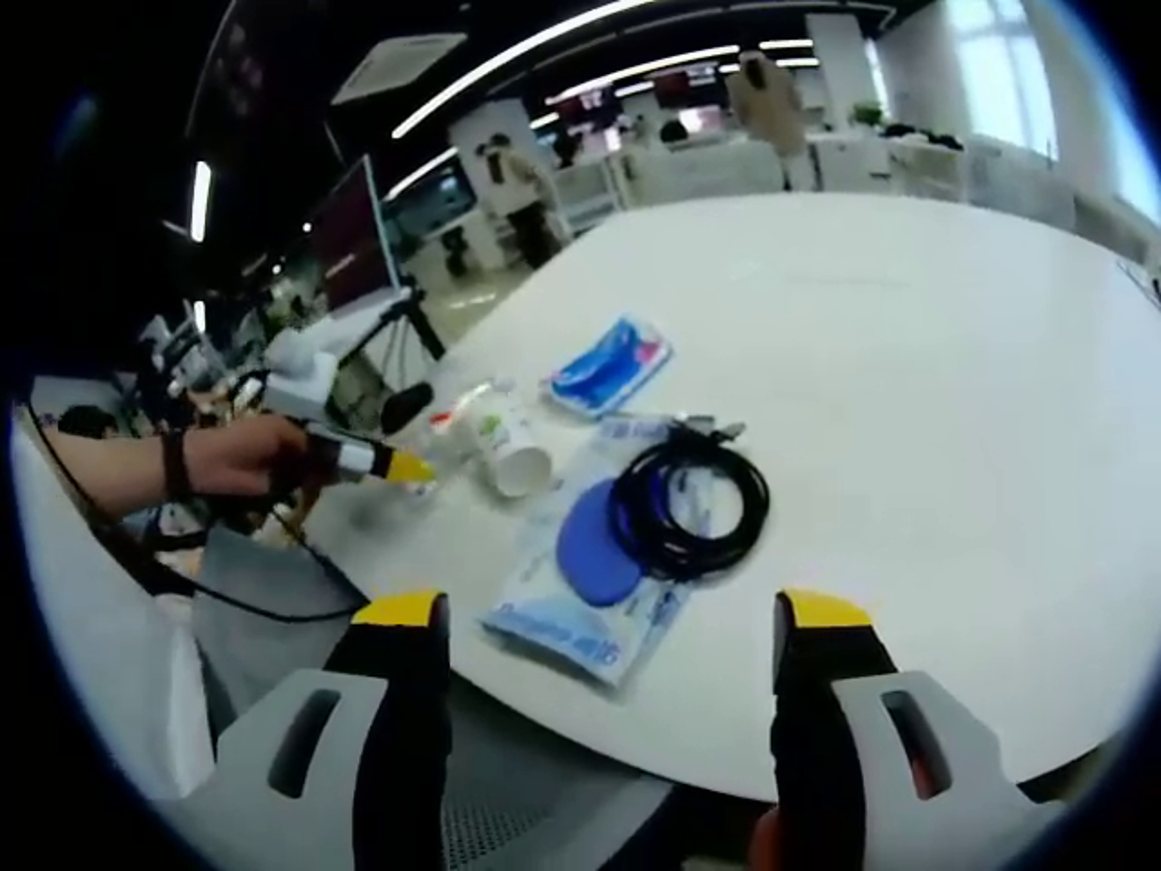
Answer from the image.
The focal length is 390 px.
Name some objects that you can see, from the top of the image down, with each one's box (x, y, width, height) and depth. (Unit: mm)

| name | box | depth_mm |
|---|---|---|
| black monitor | [551, 87, 69, 42] | 2667 |
| black monitor | [308, 158, 91, 152] | 506 |
| blue tissue pack | [542, 316, 131, 103] | 402 |
| white paper cup | [454, 385, 97, 112] | 327 |
| blue white plastic package | [481, 414, 232, 274] | 236 |
| coiled black cable | [608, 423, 163, 159] | 254 |
| blue round disc | [555, 479, 87, 127] | 252 |

